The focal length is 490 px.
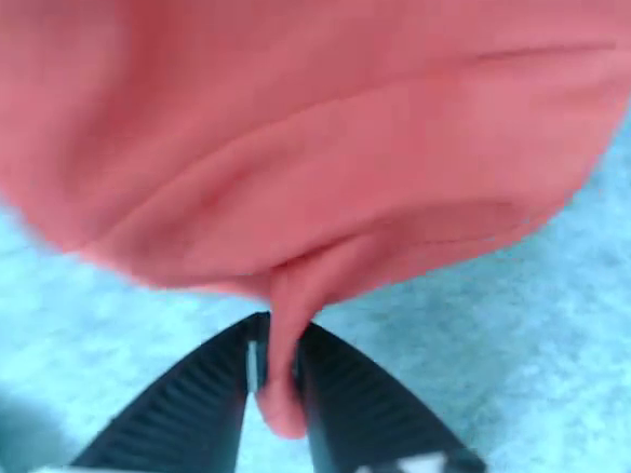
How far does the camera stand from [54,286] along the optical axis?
0.431 ft

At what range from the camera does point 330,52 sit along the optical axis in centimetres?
11.3

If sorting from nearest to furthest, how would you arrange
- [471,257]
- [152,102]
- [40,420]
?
[152,102]
[471,257]
[40,420]

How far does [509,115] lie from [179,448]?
0.101 m

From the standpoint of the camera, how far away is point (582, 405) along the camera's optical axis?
172mm

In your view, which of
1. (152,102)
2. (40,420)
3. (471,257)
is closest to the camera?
(152,102)

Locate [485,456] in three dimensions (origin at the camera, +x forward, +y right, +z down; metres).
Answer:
(0.180, 0.062, 0.081)

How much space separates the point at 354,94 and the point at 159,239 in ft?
0.197

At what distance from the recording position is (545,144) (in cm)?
11.9

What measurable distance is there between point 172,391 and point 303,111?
0.229 feet

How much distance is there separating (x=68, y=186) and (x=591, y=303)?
15.1 centimetres

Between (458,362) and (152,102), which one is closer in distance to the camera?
(152,102)

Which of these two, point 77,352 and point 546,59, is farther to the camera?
point 77,352

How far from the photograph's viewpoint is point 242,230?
4.85 inches

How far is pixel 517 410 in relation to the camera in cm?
17.1

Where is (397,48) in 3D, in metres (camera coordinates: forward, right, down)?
(0.114, 0.019, -0.044)

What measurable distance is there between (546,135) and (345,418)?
0.081m

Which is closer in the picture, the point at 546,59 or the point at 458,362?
the point at 546,59

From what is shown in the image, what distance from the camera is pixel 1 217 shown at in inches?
4.66

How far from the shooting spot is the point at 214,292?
131mm

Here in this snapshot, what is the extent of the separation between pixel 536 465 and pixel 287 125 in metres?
0.160

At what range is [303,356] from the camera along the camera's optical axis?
0.115 metres

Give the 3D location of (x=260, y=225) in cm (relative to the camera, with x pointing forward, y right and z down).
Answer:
(12.3, -1.4, -0.3)
